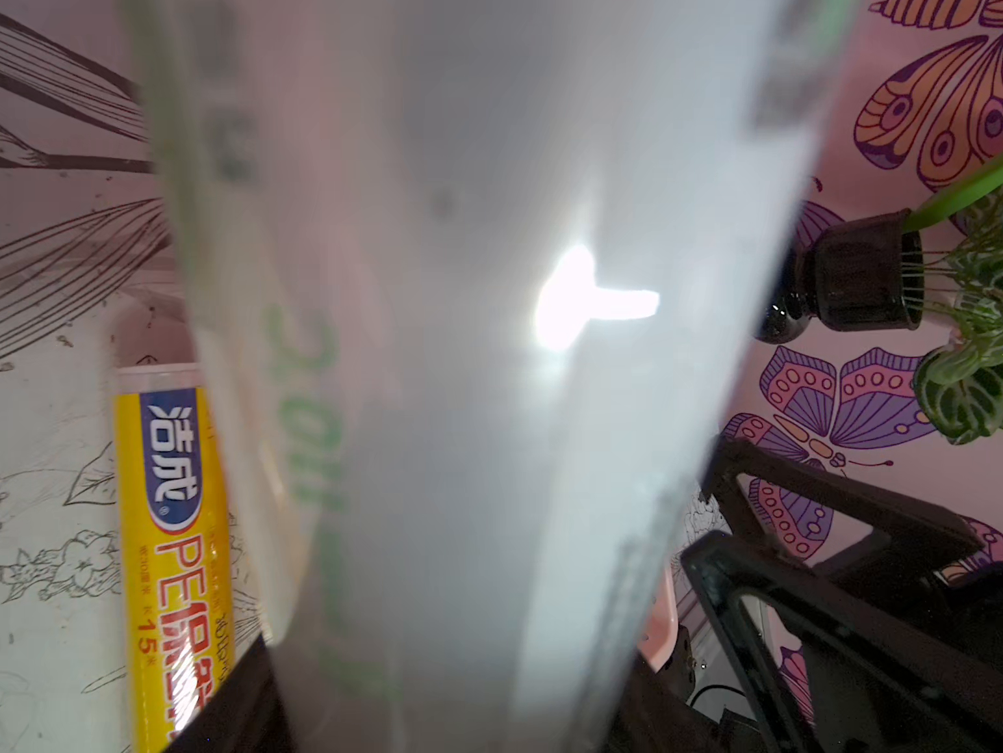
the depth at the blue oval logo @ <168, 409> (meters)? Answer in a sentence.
The camera is separated from the blue oval logo @ <168, 409> by 0.169 m.
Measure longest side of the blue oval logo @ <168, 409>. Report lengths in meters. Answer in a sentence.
The object referred to as the blue oval logo @ <168, 409> is roughly 0.052 m long.
